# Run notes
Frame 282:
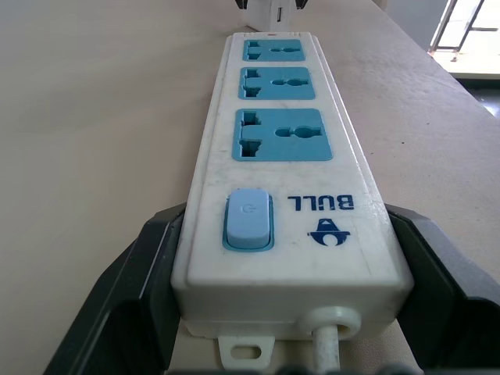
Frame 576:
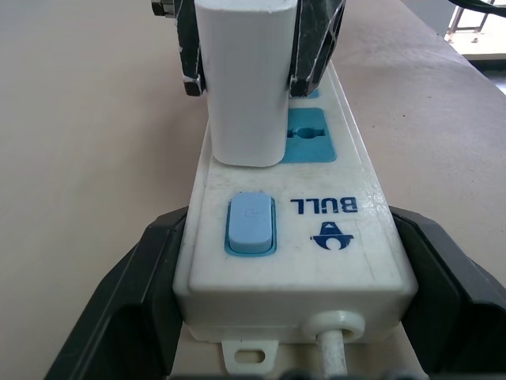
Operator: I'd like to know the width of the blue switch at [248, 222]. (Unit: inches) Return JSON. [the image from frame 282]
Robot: {"answer_in": 0.5}
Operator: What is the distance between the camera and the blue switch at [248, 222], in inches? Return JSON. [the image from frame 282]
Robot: {"answer_in": 3.1}
